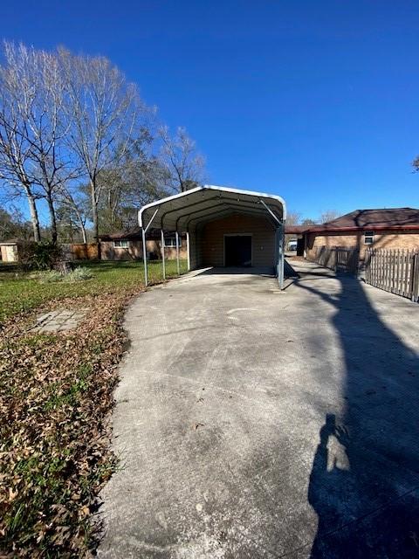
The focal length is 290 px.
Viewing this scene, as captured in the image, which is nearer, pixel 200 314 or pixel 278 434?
pixel 278 434

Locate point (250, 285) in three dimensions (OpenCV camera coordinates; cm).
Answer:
(147, 21, 1045)

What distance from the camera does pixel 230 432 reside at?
93.6 inches

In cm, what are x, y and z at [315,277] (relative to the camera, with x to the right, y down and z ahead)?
(458, -9, 1244)

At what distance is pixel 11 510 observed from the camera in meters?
1.71

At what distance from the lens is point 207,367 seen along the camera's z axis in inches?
143

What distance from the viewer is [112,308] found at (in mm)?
6840

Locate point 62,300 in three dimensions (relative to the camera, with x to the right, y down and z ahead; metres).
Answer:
(-4.12, 0.60, 8.06)

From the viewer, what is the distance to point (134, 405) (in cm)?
288

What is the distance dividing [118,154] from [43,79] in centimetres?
947

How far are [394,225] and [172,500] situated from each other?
72.2ft

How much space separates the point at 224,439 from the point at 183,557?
89 centimetres

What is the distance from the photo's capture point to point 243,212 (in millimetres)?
15617

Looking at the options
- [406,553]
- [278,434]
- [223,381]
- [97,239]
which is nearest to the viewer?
[406,553]

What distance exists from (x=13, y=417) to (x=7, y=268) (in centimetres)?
1767

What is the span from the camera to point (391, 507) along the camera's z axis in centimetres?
167

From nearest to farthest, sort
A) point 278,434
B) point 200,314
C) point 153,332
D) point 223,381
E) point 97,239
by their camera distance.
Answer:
point 278,434
point 223,381
point 153,332
point 200,314
point 97,239

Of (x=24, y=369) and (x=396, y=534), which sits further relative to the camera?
(x=24, y=369)

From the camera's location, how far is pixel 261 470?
1975 mm

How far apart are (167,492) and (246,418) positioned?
942 millimetres

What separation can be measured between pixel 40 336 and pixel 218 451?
4.06 metres

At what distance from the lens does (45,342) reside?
4633 mm

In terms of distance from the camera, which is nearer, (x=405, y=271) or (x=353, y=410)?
(x=353, y=410)
